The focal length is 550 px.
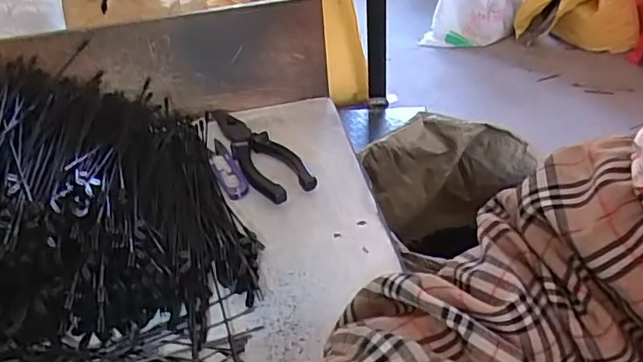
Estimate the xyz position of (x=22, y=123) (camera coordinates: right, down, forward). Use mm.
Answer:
(-249, -48, 461)

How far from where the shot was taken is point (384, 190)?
2.916 ft

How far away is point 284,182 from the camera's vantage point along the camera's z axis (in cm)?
49.0

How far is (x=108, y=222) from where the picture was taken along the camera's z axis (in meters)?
0.397

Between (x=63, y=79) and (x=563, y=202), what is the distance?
0.480 meters

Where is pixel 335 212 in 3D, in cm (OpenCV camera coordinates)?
(1.2, 2.6, 45.9)

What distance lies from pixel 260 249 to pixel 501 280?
19.9 cm

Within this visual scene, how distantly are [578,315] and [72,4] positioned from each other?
1.462m

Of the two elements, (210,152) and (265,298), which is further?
(210,152)

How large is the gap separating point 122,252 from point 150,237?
0.022 metres

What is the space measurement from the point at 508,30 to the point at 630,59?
0.536m

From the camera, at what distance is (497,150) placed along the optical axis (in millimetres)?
819

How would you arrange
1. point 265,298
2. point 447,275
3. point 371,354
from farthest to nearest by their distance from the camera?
point 265,298 > point 447,275 > point 371,354

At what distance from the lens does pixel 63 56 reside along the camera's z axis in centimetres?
54.1

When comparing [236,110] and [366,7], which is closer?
[236,110]

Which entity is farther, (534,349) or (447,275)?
(447,275)

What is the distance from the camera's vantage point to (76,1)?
1.410 metres

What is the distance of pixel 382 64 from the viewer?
2305 millimetres

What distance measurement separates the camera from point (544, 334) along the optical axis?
0.280 m

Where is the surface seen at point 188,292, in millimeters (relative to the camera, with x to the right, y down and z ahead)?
(-93, 79, 388)

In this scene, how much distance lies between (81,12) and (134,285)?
1.229 metres

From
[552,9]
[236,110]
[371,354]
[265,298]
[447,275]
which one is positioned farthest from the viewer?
[552,9]

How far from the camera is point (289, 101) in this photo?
61.5 centimetres
